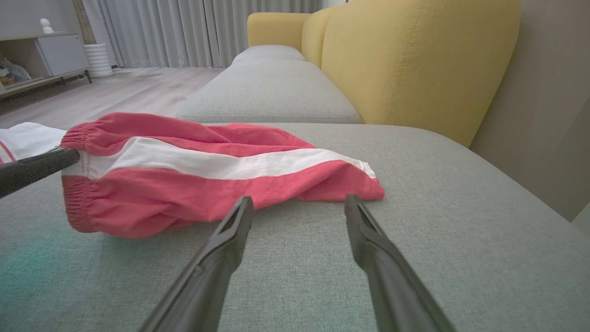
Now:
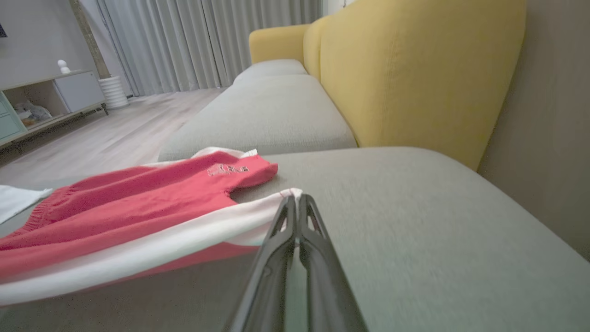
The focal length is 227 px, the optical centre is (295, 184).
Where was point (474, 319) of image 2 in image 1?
[483, 228]
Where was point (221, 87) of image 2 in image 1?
[213, 67]
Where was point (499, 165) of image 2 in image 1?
[483, 153]
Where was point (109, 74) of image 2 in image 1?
[94, 41]
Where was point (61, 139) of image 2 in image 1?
[41, 103]
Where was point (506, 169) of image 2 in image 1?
[489, 156]
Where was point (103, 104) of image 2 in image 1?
[86, 71]
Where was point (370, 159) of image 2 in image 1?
[386, 130]
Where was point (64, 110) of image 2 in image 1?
[45, 73]
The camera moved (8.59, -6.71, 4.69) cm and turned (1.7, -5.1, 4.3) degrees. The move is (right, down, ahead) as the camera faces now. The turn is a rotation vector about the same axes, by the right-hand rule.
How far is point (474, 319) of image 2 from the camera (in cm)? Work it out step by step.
Match in image 1: (483, 228)
Lens distortion: too large to triangulate
Depth ≈ 16.9 cm
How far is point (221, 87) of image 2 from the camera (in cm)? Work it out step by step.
Match in image 1: (213, 67)
Lens distortion: small
Without the rotation = (213, 67) rotated by (-1.7, 5.1, -4.3) degrees = (228, 84)
Disparity in x = 228 - 221 = 7 px, too small to triangulate
Depth ≈ 342.2 cm
